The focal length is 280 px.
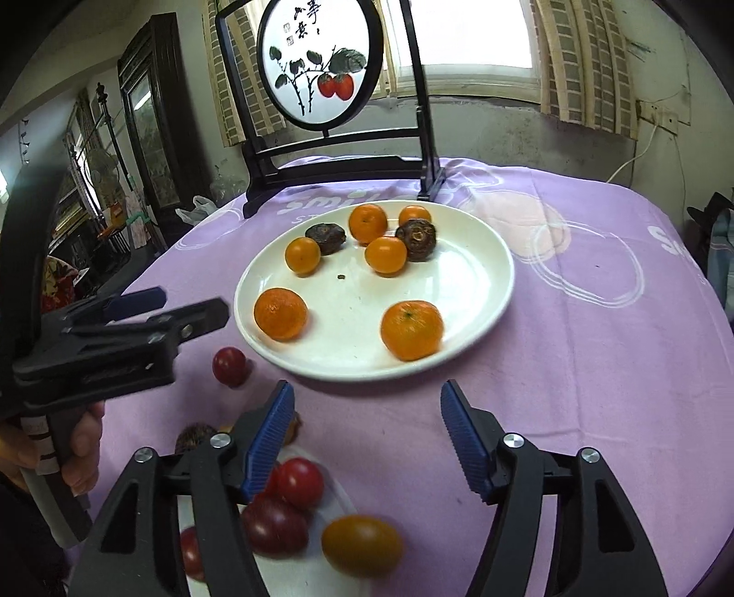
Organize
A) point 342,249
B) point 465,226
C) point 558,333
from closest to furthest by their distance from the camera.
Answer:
point 558,333, point 465,226, point 342,249

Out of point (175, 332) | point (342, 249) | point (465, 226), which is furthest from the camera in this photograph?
point (342, 249)

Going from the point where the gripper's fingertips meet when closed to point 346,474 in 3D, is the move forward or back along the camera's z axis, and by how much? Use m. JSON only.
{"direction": "forward", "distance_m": 0.023}

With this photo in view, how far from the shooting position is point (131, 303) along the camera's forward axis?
0.16 m

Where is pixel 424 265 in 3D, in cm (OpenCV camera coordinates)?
(5.5, -4.7, 27.3)

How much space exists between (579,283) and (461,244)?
131 millimetres

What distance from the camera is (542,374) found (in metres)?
0.17

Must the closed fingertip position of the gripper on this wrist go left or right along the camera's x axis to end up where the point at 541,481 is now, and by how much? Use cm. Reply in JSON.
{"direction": "right", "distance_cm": 4.4}

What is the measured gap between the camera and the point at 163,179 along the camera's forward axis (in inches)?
46.93

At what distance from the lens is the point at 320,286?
10.92 inches

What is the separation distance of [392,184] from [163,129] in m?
1.40

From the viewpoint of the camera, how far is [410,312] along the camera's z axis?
182 mm

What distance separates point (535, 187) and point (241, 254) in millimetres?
450

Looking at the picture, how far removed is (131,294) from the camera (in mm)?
160

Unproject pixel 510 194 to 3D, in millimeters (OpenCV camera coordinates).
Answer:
(206, -173, 348)

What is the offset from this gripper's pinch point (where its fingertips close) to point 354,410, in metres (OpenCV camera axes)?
(-0.010, 0.029, 0.054)

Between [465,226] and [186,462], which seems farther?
[465,226]

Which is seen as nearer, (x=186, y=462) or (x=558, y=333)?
(x=186, y=462)

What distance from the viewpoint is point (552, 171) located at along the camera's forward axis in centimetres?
75.4

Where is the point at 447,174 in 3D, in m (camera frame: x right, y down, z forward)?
(0.139, -0.244, 0.444)

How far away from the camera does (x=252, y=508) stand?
11.4cm

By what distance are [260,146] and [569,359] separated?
0.60 meters

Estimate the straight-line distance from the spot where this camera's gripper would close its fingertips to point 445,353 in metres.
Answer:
0.06

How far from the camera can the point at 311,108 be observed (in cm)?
37.8

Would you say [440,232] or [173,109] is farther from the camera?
[173,109]

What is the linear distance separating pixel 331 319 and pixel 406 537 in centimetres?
17.7

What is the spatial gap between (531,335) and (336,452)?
6.62 inches
